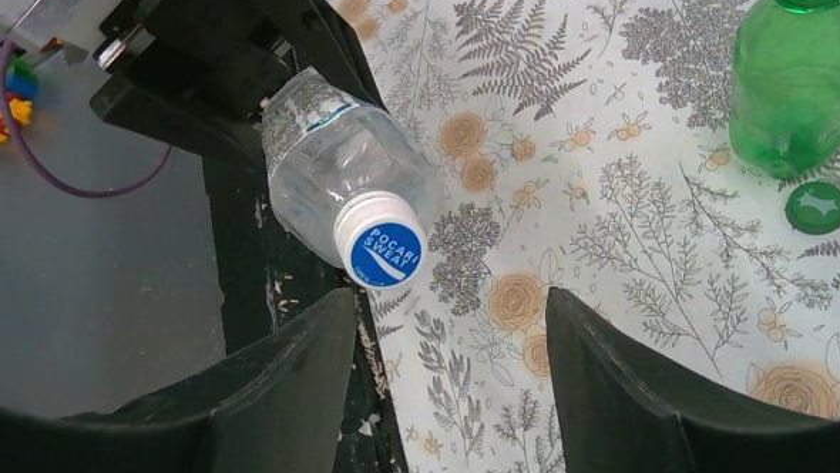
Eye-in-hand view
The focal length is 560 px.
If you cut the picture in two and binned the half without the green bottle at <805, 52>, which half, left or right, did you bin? left
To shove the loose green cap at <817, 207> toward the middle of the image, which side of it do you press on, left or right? right
